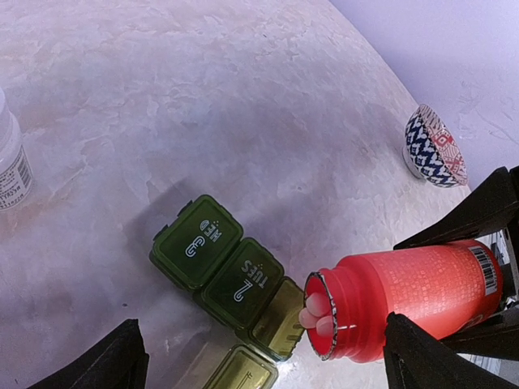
Q1. How far are the pincers' tips from the white bottle @ <15, 170>? Answer in a sentence.
A1. From the end effector fingertips to the white bottle @ <15, 170> it is 0.120 metres.

Q2. Give the lateral move that would center the gripper on the red pill bottle @ <446, 287>. Answer in a sentence.
A2. The arm's lateral step to align the jaws with the red pill bottle @ <446, 287> is 0.080 metres to the right.

Q3. How far to go forward till I'm level with the red pill bottle @ <446, 287>? Answer in a sentence.
A3. Along the gripper's pointing direction, the red pill bottle @ <446, 287> lies ahead of the fingertips by 0.012 metres.

